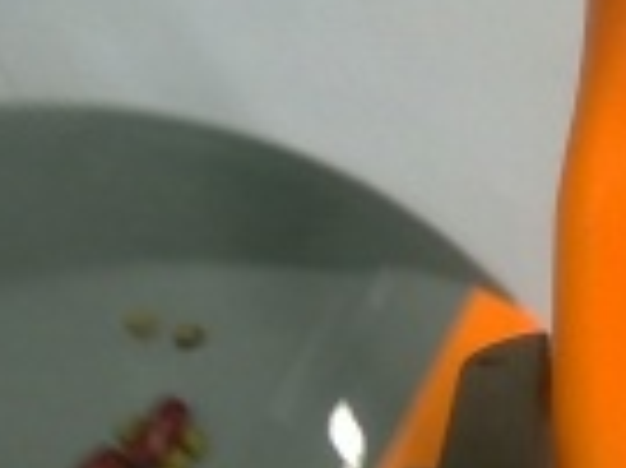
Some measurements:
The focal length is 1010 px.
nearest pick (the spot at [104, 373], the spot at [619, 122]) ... the spot at [619, 122]
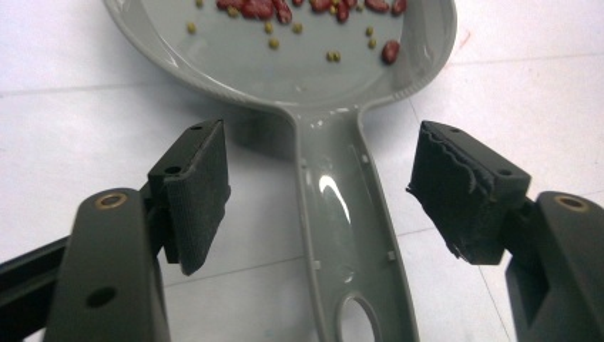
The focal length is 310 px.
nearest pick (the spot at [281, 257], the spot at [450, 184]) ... the spot at [450, 184]
